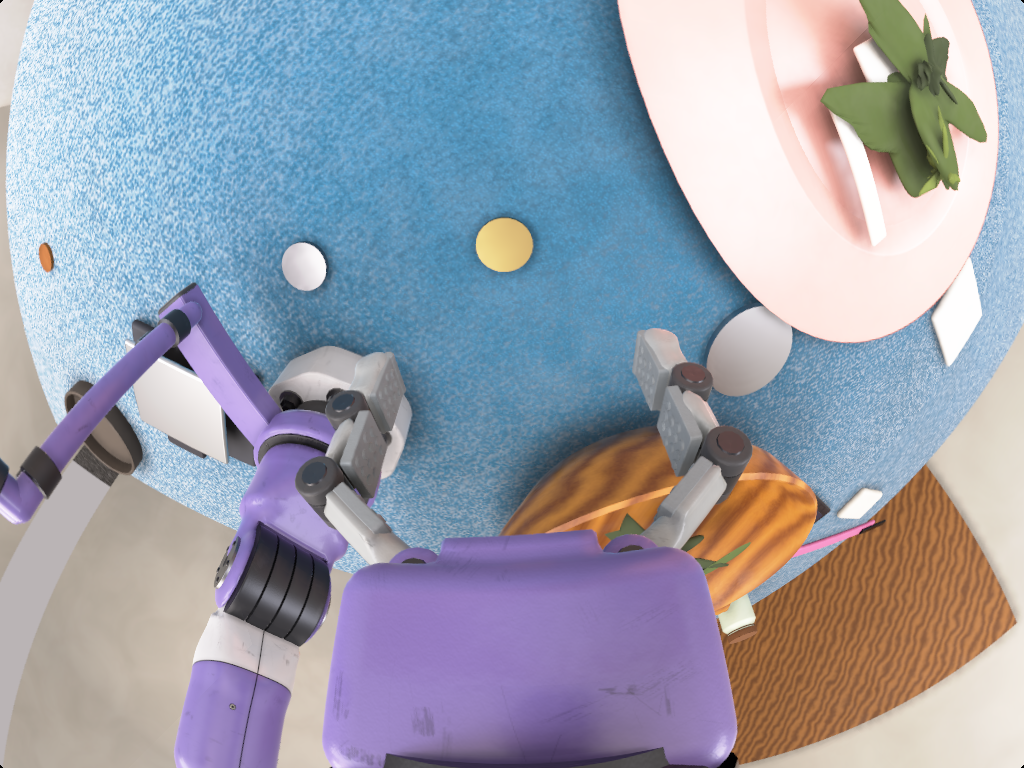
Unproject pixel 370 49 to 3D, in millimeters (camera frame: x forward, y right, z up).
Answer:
(189, -102, 241)

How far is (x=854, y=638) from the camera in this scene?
30.77 inches

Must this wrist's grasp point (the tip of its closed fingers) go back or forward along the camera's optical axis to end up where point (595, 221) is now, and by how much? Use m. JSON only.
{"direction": "forward", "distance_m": 0.147}

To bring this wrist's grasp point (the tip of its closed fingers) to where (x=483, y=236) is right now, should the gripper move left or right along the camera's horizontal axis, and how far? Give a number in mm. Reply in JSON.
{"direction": "left", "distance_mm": 23}

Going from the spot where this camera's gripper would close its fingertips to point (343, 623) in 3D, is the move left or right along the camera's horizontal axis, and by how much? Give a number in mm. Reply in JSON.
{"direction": "left", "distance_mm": 28}

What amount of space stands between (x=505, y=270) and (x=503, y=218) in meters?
0.04

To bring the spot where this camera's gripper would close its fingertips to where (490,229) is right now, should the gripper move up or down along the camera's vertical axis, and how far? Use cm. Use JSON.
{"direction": "up", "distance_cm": 10.8}

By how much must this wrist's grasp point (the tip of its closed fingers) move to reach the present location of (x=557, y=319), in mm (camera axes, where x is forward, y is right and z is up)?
(198, 38, 47)

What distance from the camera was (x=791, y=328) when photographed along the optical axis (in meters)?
0.33

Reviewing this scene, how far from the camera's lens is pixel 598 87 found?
215 millimetres

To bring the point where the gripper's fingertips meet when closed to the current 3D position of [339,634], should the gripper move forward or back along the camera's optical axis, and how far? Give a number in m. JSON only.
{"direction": "back", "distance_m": 0.082}

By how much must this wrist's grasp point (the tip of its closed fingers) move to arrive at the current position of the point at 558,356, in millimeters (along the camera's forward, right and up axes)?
(221, 41, 17)

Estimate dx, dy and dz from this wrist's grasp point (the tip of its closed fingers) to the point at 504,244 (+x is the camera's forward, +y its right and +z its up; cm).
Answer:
(15.2, -0.7, 9.9)

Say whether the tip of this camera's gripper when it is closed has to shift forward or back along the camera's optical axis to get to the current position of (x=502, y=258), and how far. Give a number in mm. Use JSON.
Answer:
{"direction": "forward", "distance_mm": 159}

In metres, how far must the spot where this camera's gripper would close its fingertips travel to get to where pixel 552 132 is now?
0.20

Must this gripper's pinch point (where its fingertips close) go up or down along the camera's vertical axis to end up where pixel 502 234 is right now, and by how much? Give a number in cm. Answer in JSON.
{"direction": "up", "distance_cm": 10.5}

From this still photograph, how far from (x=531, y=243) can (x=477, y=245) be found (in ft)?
0.14

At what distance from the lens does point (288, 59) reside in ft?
0.60

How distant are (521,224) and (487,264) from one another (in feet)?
0.14

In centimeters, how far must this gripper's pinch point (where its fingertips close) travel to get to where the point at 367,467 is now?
6.0
